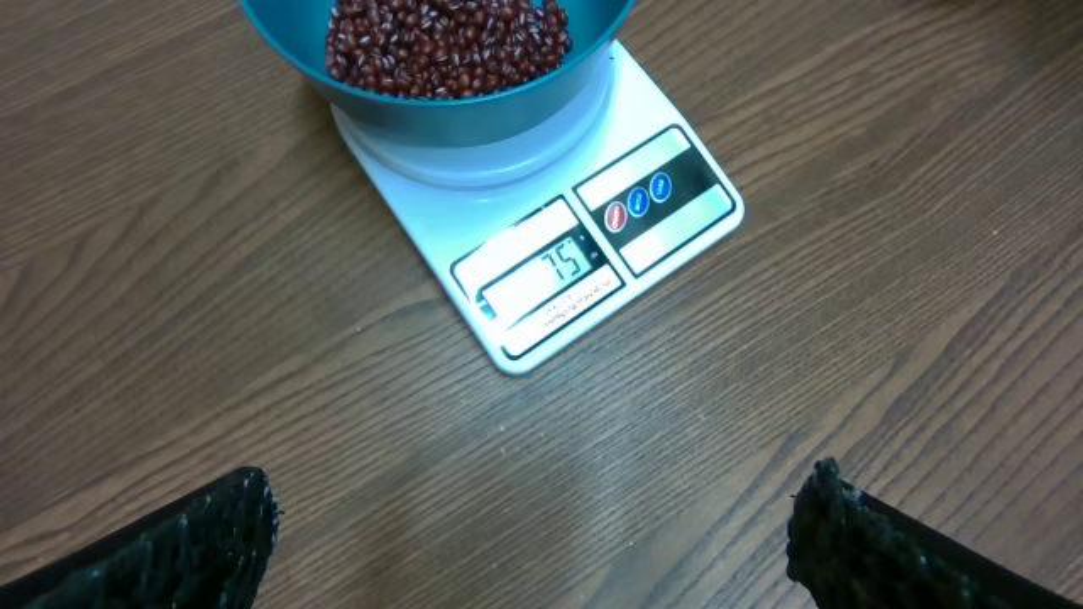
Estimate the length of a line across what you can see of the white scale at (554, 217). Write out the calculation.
Physical size ≈ 15.2 cm
Opposite edges: (418, 249), (658, 86)
Size in the image = √((658 − 418)² + (249 − 86)²) = 290 px
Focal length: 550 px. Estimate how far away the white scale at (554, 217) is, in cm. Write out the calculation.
Distance = focal length × physical size / size in the image = 550 × 15.2 / 290 = 28.8 cm
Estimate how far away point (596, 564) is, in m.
0.252
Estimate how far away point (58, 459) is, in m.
0.257
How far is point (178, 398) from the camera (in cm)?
26.6
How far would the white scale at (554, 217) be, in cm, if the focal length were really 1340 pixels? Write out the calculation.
Distance = focal length × physical size / size in the image = 1340 × 15.2 / 290 = 70.2 cm
